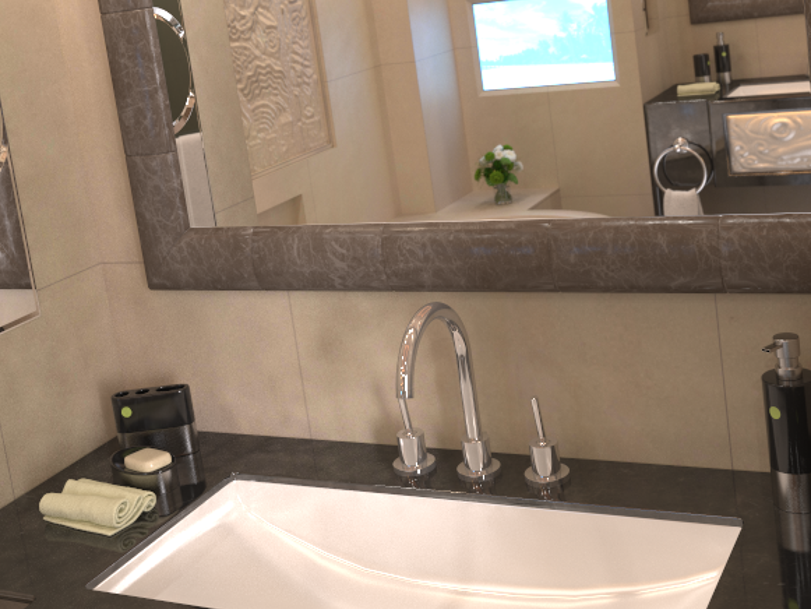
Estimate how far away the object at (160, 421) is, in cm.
191.8
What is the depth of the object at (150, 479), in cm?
182.5
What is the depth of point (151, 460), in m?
1.796
